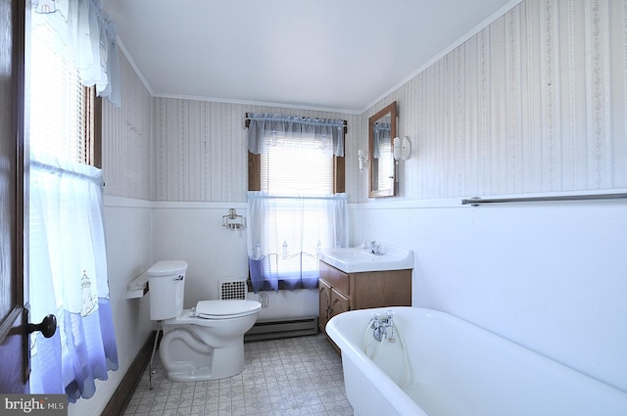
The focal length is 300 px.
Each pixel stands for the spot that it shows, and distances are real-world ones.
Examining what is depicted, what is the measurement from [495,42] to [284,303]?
8.89 feet

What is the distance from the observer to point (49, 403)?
2.19 feet

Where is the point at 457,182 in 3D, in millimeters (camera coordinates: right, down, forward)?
(922, -164, 1949)

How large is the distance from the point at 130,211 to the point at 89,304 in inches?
39.7

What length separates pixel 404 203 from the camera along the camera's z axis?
2482 millimetres

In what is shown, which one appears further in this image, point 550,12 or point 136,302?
point 136,302

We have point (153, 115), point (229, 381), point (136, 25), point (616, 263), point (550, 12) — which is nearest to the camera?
point (616, 263)

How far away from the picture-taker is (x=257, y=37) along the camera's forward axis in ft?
6.22

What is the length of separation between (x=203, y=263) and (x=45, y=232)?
1.99 meters

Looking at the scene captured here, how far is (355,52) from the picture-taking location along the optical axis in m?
2.07

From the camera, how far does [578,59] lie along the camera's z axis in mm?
1287

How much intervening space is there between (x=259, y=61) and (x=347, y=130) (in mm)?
1346

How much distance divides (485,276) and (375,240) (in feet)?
4.17

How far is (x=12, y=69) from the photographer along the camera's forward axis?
0.62 meters

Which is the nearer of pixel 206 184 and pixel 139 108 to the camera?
pixel 139 108

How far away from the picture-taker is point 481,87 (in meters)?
1.78

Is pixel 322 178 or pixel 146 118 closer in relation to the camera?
pixel 146 118

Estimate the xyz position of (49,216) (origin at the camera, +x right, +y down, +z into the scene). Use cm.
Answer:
(-93, 3, 107)

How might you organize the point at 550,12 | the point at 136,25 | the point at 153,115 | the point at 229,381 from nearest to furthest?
the point at 550,12 < the point at 136,25 < the point at 229,381 < the point at 153,115

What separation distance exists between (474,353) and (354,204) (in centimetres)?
194

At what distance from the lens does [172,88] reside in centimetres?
270

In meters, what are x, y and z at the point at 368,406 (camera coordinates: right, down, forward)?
(0.26, 0.95, 1.44)

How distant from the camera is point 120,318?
6.39 ft
